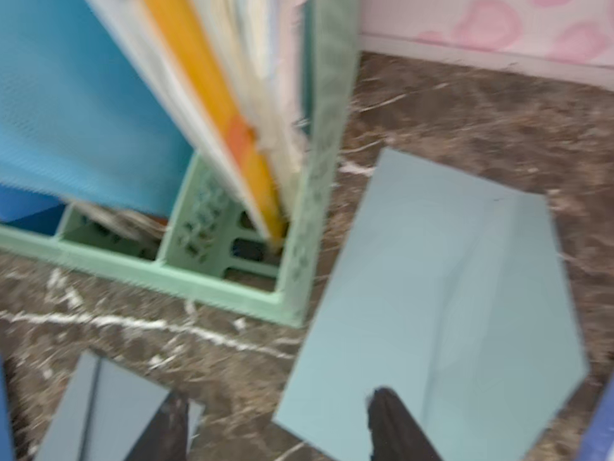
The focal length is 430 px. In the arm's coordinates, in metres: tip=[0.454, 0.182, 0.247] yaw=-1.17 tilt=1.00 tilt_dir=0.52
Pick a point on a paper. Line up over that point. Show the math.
Paper: pixel (447, 319)
Going straight down, the gripper lands at: (337, 431)
Offset right in the picture ≈ 0.083 m
Offset up in the picture ≈ 0.066 m
Picture right, in the arm's axes = (cos(yaw), sin(yaw)) = (cos(-1.17), sin(-1.17)) = (0.390, -0.921)
Picture up, in the arm's axes = (-sin(yaw), cos(yaw)) = (0.921, 0.390)
Move = offset right × picture right + offset up × picture up = 0.083 × (0.390, -0.921) + 0.066 × (0.921, 0.390) = (0.093, -0.051) m
Goal = tip + move = (0.454, 0.182) + (0.093, -0.051) = (0.547, 0.131) m
Distance to move = √(0.093² + (-0.051)²) = 0.106 m
Lined up already (within 0.02 m)? 0.106 ≥ 0.02, so no
